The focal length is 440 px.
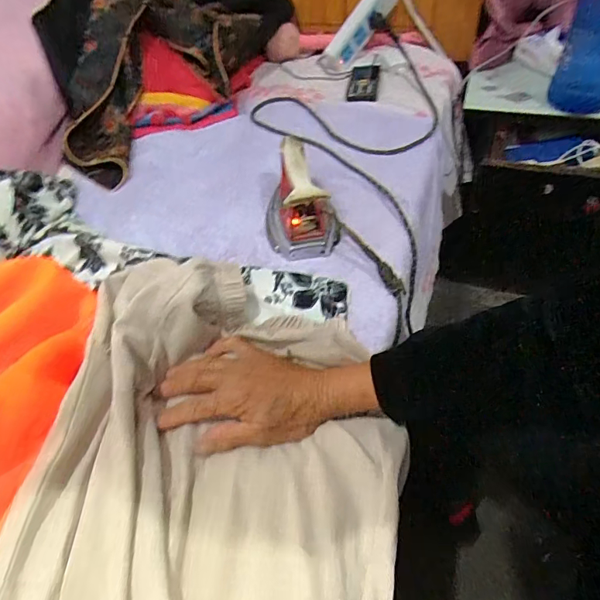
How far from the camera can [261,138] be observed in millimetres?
744

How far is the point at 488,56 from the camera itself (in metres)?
0.865

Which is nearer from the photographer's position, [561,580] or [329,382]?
[329,382]

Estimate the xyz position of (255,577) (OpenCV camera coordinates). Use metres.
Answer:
(-0.032, 0.203, 0.326)

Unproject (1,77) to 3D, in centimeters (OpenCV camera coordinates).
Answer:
(-45.4, -33.9, 69.2)

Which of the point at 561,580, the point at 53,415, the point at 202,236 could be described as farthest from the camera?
the point at 561,580

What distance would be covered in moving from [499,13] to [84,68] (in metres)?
0.809

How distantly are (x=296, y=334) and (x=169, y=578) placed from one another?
0.220m

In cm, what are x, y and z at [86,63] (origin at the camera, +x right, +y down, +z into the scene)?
(-38.2, -42.4, 80.7)

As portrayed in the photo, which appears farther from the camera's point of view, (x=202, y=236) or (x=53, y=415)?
(x=202, y=236)

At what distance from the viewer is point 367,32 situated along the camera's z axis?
2.882ft

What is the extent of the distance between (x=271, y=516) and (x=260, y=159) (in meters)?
0.534

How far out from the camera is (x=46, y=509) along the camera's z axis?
35.2cm

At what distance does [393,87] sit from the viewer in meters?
0.843

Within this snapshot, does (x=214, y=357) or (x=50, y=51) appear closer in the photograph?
(x=214, y=357)

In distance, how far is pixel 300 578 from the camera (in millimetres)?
325

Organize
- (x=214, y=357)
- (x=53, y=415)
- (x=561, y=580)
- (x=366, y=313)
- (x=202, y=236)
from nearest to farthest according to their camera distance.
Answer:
(x=53, y=415)
(x=214, y=357)
(x=366, y=313)
(x=202, y=236)
(x=561, y=580)

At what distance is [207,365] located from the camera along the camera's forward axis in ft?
1.446

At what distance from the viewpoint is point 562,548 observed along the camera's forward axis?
0.728 meters

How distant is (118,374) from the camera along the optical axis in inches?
15.20

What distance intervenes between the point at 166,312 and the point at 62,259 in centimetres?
24.4

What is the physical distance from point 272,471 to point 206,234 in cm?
34.5

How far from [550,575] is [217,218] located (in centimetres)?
78.2
